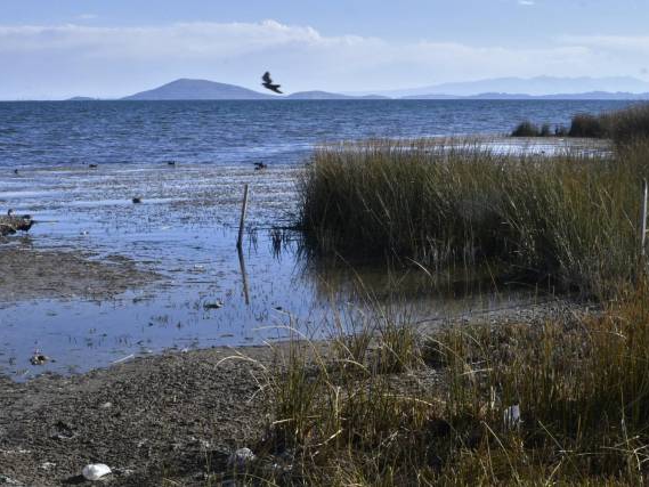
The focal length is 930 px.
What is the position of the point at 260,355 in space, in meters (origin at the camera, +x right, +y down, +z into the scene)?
(-0.54, 0.94, 7.86)

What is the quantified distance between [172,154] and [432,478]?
33.5 m

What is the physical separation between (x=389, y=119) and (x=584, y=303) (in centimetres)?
6664

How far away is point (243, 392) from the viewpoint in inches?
263

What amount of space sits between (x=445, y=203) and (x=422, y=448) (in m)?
7.60

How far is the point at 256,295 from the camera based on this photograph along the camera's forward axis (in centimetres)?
1067

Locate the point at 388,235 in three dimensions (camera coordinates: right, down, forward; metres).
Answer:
(0.89, -0.11, 12.98)

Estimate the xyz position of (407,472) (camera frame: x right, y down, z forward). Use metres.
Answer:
(0.44, 1.21, 4.91)

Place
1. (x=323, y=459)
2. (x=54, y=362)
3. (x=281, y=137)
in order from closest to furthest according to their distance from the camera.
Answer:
1. (x=323, y=459)
2. (x=54, y=362)
3. (x=281, y=137)

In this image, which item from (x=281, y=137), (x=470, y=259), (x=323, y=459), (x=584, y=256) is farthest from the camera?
(x=281, y=137)

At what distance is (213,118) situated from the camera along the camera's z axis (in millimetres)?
78643

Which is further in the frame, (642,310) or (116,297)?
(116,297)

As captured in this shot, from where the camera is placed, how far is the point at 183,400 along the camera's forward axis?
6546 mm

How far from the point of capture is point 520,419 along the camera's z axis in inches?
207

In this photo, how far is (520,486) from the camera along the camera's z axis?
174 inches

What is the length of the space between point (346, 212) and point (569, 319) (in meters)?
6.80

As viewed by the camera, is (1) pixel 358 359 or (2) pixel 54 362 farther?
(2) pixel 54 362

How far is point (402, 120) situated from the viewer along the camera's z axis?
238 ft

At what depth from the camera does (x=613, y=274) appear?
9.51 m

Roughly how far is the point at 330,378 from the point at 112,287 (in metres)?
5.24

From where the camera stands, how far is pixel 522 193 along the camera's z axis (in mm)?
11442

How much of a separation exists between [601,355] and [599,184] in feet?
19.1

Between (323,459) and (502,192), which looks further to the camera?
(502,192)
